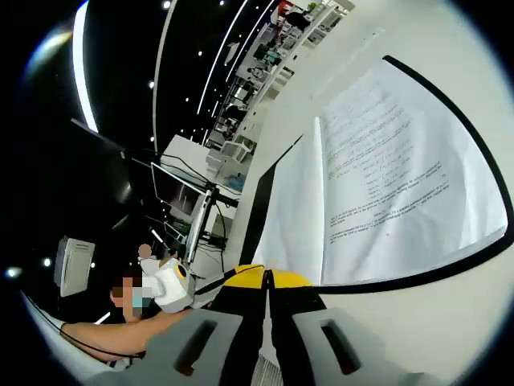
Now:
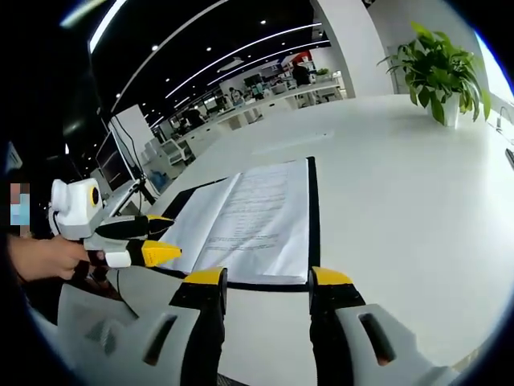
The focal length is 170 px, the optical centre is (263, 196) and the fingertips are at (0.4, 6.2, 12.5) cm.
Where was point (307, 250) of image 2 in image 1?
[491, 172]
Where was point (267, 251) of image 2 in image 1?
[441, 200]
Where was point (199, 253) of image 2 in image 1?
[323, 250]
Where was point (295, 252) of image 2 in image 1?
[483, 182]
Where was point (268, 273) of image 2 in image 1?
[466, 241]
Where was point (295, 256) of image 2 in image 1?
[486, 190]
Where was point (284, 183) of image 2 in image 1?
[385, 94]
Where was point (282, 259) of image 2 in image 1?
[473, 203]
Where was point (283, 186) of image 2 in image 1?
[387, 97]
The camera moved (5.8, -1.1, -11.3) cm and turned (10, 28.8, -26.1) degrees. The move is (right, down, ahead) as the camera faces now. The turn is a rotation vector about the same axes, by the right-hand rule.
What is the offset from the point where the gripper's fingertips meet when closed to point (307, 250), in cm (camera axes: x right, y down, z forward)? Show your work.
In image 1: (491, 172)
Lens distortion: too large to triangulate
Estimated depth ~ 20.4 cm
Right of the camera ~ 5.6 cm
Down from the camera ~ 6.9 cm
From the fingertips = (right, down, depth) - fingertips = (5.6, 6.9, 20.4) - (0.4, 6.2, 12.5) = (5.2, 0.7, 7.9) cm
Between the fingers? no
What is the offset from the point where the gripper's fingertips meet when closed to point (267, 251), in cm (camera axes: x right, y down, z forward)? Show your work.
In image 1: (441, 200)
Lens distortion: too large to triangulate
Estimated depth ~ 22.2 cm
Right of the camera ~ 0.5 cm
Down from the camera ~ 7.4 cm
From the fingertips = (right, down, depth) - fingertips = (0.5, 7.4, 22.2) - (0.4, 6.2, 12.5) = (0.1, 1.2, 9.7) cm
Between the fingers? no
